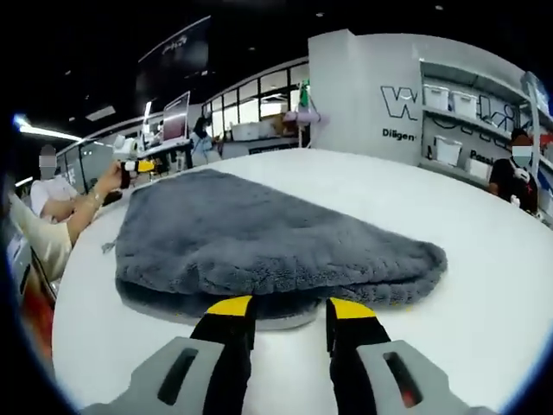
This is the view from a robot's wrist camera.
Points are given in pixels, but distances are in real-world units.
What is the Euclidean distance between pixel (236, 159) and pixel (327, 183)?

About 56.1 centimeters

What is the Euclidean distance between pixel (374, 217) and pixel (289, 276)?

About 19.4 centimeters

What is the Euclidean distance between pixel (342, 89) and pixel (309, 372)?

About 292.0 centimeters

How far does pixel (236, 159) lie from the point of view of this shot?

About 82.3 centimeters

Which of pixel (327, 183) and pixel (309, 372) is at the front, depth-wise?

Pixel (309, 372)

